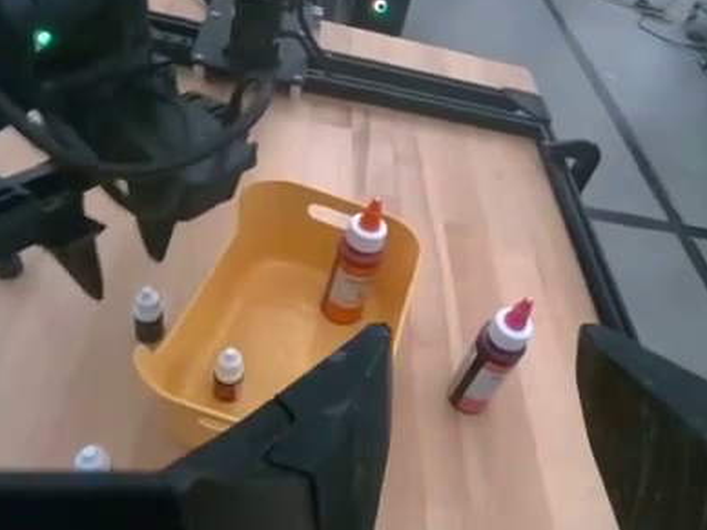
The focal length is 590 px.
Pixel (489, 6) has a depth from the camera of 343.5 cm.
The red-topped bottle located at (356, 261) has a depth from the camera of 43.3 cm.
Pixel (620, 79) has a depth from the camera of 312.2 cm.
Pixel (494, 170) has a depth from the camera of 69.1 cm.
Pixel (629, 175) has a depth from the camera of 240.9 cm.
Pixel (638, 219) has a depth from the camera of 220.5 cm.
